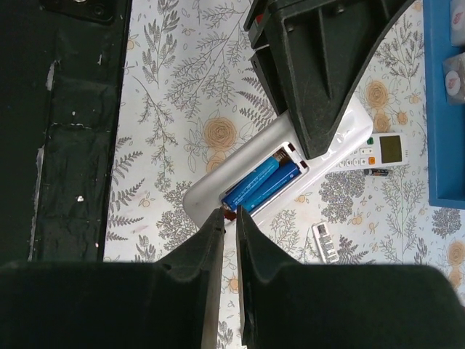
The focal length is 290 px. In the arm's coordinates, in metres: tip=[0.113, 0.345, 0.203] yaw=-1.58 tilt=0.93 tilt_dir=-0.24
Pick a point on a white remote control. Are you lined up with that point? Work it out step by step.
White remote control: pixel (386, 149)
Going straight down, the gripper lands at: (219, 210)
Error right in the image ≈ 0.266 m
Error up in the image ≈ 0.062 m
Image right, in the arm's axes = (cos(yaw), sin(yaw)) = (cos(-1.58), sin(-1.58)) = (-0.009, -1.000)
Image up, in the arm's axes = (-sin(yaw), cos(yaw)) = (1.000, -0.009)
Move = error right × image right + error up × image up = 0.266 × (-0.009, -1.000) + 0.062 × (1.000, -0.009) = (0.060, -0.267) m
New position = tip + move = (0.113, 0.345) + (0.060, -0.267) = (0.173, 0.078) m
Distance to move = √(0.060² + (-0.267)²) = 0.274 m
Lined up (within 0.02 m)? 0.274 ≥ 0.02, so no
